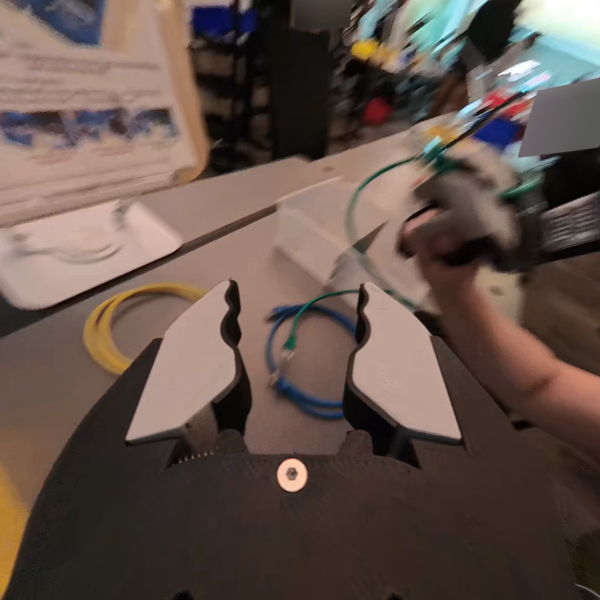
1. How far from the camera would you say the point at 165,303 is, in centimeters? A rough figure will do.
About 37 centimeters
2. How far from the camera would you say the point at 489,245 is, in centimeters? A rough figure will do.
About 19 centimeters
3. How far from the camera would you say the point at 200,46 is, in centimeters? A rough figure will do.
About 211 centimeters
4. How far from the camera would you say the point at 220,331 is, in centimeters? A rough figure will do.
About 9 centimeters
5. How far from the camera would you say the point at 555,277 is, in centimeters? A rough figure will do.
About 232 centimeters
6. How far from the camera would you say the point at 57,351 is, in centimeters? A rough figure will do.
About 29 centimeters
